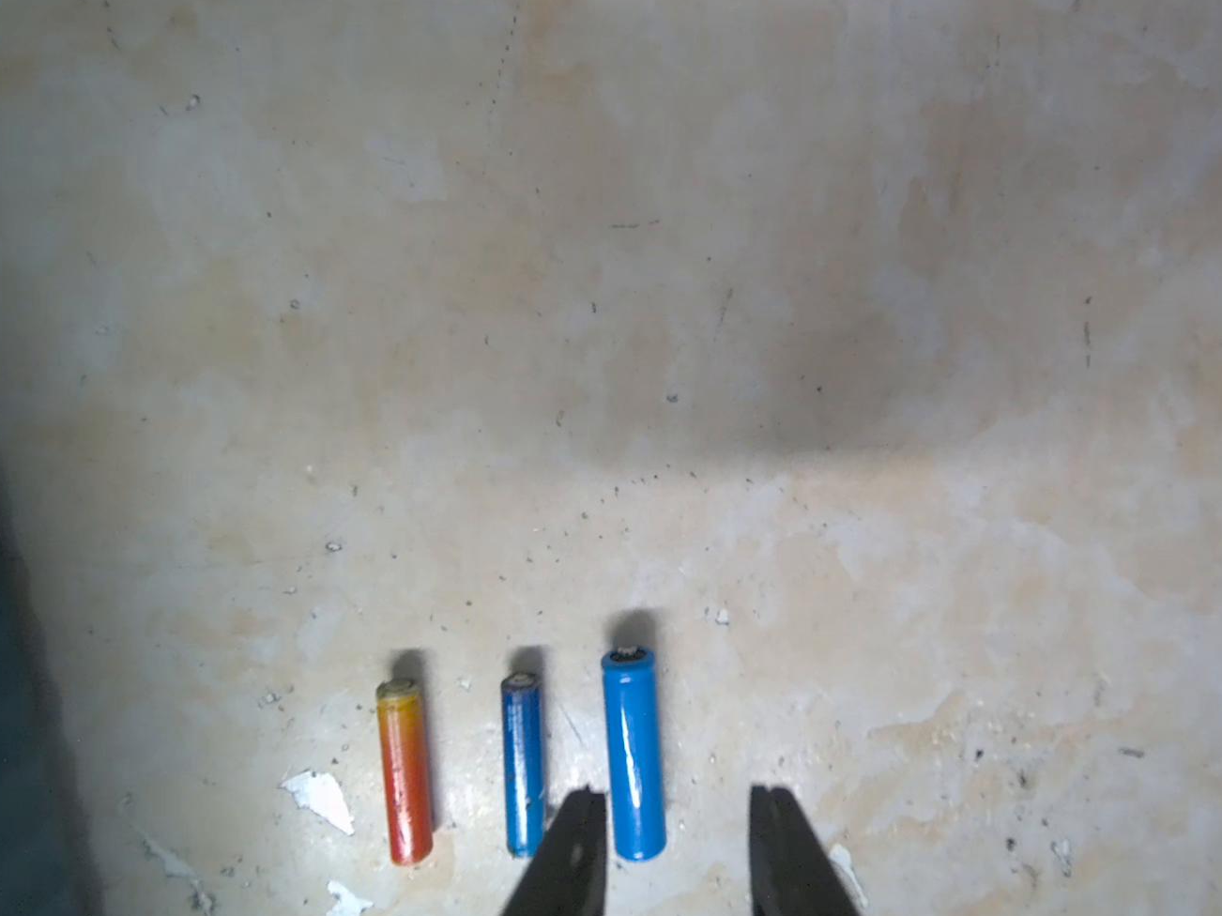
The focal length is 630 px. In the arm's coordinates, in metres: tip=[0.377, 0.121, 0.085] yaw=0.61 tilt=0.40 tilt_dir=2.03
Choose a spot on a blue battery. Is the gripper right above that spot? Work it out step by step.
Blue battery: pixel (629, 668)
Going straight down, the gripper lands at: (636, 670)
Offset right in the picture ≈ -0.002 m
Offset up in the picture ≈ 0.000 m
Picture right, in the arm's axes = (cos(yaw), sin(yaw)) = (cos(0.61), sin(0.61)) = (0.820, 0.573)
Picture up, in the arm's axes = (-sin(yaw), cos(yaw)) = (-0.573, 0.820)
Move = offset right × picture right + offset up × picture up = -0.002 × (0.820, 0.573) + 0.000 × (-0.573, 0.820) = (-0.002, -0.001) m
New position = tip + move = (0.377, 0.121) + (-0.002, -0.001) = (0.375, 0.120) m
Distance to move = √((-0.002)² + (-0.001)²) = 0.002 m
Lined up (within 0.02 m)? 0.002 < 0.02, so yes
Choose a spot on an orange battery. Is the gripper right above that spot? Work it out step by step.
Orange battery: pixel (398, 695)
Going straight down, the gripper lands at: (636, 670)
Offset right in the picture ≈ -0.058 m
Offset up in the picture ≈ -0.006 m
Picture right, in the arm's axes = (cos(yaw), sin(yaw)) = (cos(0.61), sin(0.61)) = (0.820, 0.573)
Picture up, in the arm's axes = (-sin(yaw), cos(yaw)) = (-0.573, 0.820)
Move = offset right × picture right + offset up × picture up = -0.058 × (0.820, 0.573) + (-0.006) × (-0.573, 0.820) = (-0.044, -0.038) m
New position = tip + move = (0.377, 0.121) + (-0.044, -0.038) = (0.333, 0.083) m
Distance to move = √((-0.044)² + (-0.038)²) = 0.058 m
Lined up (within 0.02 m)? 0.058 ≥ 0.02, so no
